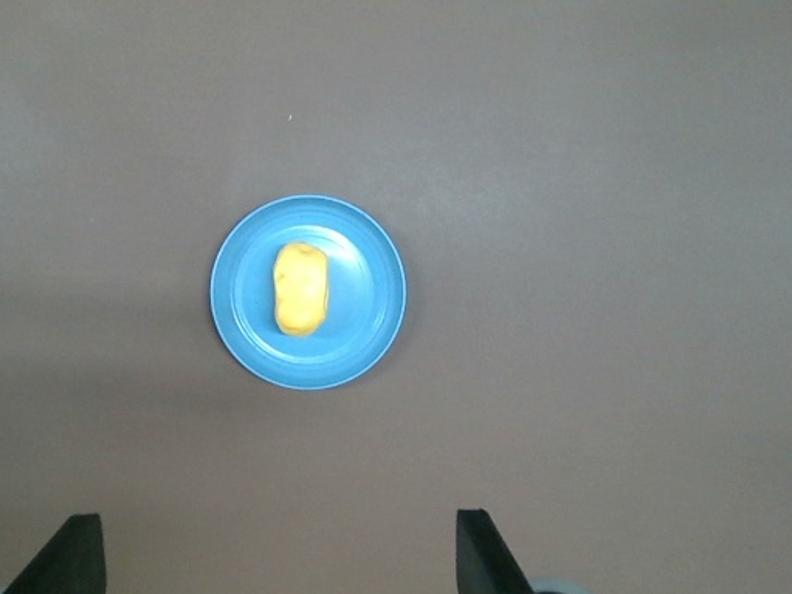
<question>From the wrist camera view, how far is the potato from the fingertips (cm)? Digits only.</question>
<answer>41.3</answer>
